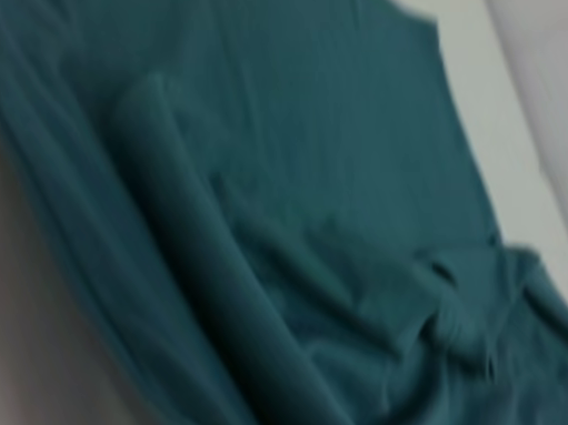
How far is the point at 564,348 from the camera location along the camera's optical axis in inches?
25.57

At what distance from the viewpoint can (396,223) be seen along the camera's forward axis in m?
0.466

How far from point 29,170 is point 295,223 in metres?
0.162

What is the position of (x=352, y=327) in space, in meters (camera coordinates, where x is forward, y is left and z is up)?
(0.374, -0.038, -0.064)

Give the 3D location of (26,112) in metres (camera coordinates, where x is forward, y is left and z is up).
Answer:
(0.240, 0.090, 0.035)

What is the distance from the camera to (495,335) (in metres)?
0.524

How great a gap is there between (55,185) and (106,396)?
0.075m

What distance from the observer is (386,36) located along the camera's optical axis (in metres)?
0.587

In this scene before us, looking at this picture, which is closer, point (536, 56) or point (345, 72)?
point (345, 72)

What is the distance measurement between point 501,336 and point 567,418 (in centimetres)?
10.9

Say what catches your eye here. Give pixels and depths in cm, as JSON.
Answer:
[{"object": "shirt", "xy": [301, 238], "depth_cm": 36.3}]

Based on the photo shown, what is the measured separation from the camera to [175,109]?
0.313 m

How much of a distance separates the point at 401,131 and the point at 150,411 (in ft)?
1.152

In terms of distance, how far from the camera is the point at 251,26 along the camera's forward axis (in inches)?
15.96

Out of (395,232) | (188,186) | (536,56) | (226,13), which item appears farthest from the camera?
(536,56)

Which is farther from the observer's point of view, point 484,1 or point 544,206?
point 484,1

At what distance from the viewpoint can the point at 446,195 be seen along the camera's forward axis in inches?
21.93

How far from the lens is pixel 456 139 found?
62.6 cm
